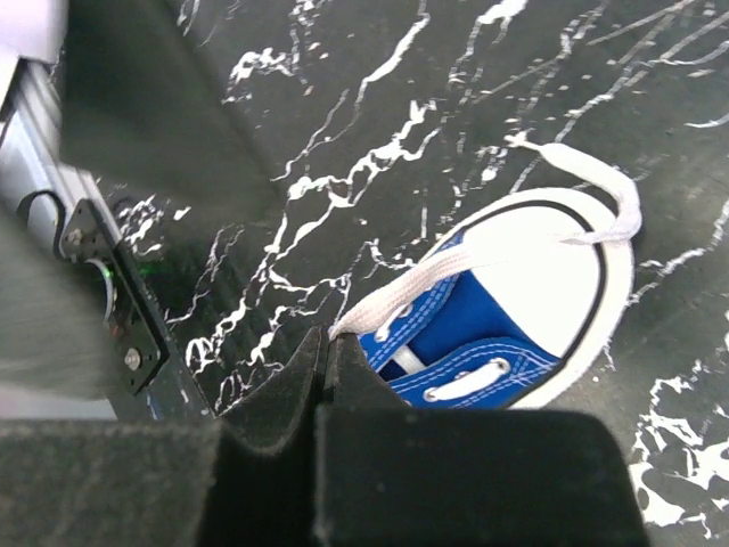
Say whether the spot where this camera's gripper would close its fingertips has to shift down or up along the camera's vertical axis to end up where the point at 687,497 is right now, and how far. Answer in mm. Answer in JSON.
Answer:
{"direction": "down", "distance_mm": 78}

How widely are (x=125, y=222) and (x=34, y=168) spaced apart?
205 millimetres

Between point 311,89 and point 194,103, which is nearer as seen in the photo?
point 194,103

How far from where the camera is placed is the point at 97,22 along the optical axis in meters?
0.138

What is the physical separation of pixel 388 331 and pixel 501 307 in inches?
2.06

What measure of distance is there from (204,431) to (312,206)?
0.983 feet

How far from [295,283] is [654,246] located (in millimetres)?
213

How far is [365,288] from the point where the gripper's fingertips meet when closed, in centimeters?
15.7

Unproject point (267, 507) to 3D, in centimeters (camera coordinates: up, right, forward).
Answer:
(-2.5, -1.0, 5.2)

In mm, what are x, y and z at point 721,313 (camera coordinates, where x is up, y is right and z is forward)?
(-17, 148, 206)

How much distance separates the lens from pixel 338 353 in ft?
0.383

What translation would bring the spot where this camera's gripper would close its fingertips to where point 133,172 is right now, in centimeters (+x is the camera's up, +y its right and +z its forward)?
(5.0, -6.1, 0.3)

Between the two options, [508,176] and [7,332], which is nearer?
[7,332]

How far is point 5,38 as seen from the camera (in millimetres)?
530

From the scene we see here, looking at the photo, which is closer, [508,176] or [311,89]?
[508,176]

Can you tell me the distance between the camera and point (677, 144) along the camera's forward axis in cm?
21.2

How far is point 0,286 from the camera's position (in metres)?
0.061

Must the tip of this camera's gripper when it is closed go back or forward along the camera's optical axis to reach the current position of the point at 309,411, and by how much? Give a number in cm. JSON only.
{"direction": "back", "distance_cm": 6.7}

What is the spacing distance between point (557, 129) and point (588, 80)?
0.025 meters

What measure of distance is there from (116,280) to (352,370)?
0.418 m

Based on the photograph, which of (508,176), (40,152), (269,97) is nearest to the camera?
(508,176)

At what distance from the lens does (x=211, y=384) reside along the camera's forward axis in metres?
0.394

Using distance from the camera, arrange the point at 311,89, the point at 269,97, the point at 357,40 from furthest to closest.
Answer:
the point at 269,97, the point at 311,89, the point at 357,40

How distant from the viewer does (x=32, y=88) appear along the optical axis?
1.834 ft

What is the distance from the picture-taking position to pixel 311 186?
0.328 m

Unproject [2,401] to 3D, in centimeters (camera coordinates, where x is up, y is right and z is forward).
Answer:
(-17.2, -48.5, 64.6)

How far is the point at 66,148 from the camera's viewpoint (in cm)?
15.2
